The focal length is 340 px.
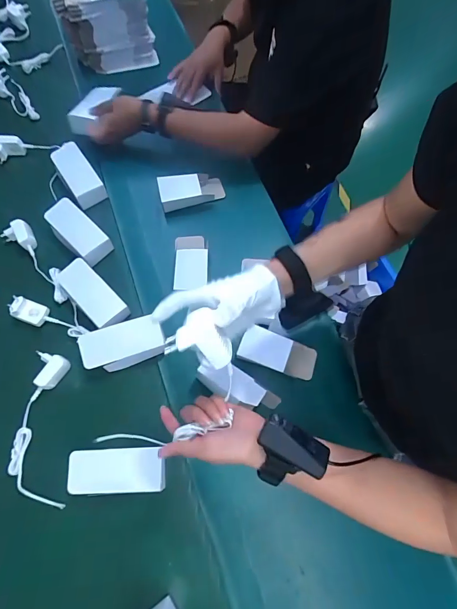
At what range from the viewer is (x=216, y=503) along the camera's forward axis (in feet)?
1.83

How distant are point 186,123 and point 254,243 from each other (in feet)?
1.14

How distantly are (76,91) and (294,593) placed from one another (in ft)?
3.93

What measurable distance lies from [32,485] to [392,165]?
1.77m

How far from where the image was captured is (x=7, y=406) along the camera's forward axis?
0.67 meters

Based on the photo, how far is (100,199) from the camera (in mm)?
740

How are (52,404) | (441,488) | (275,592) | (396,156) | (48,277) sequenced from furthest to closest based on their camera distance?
1. (396,156)
2. (48,277)
3. (52,404)
4. (275,592)
5. (441,488)

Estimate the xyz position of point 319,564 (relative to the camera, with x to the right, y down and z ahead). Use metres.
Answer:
(0.144, 0.410, 0.529)

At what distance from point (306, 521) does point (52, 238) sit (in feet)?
2.43

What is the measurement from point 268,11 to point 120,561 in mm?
1138

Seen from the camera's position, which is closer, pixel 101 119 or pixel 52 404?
pixel 52 404

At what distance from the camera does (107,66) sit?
35.63 inches

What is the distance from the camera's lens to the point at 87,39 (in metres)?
0.84

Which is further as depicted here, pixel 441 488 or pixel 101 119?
pixel 101 119

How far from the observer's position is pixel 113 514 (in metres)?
0.67

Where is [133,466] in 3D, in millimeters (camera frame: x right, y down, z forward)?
(-151, 258, 533)

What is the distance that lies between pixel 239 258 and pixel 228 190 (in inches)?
8.84

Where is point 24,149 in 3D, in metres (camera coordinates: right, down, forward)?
(-0.492, -0.375, 0.809)

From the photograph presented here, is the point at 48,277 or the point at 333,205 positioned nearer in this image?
the point at 48,277

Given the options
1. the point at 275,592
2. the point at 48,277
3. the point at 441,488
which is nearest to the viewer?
the point at 441,488

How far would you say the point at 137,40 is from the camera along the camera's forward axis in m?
0.89

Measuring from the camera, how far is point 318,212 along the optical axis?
137.1cm

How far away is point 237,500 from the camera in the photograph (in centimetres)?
56.1
